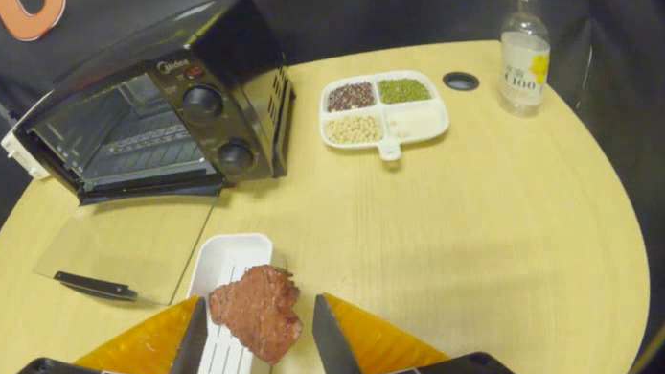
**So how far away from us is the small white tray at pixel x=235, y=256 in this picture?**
It's roughly 26.3 cm from the lens.

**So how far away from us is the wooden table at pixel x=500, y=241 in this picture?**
It's roughly 25.3 cm from the lens.

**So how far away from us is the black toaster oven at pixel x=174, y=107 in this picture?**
It's roughly 24.7 cm from the lens.

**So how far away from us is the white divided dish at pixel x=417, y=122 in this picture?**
It's roughly 35.3 cm from the lens.

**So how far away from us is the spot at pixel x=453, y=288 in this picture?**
It's roughly 23.3 cm from the lens.

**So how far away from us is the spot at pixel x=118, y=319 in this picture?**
It's roughly 24.8 cm from the lens.

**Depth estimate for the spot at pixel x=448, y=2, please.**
Close to 50.5 cm.

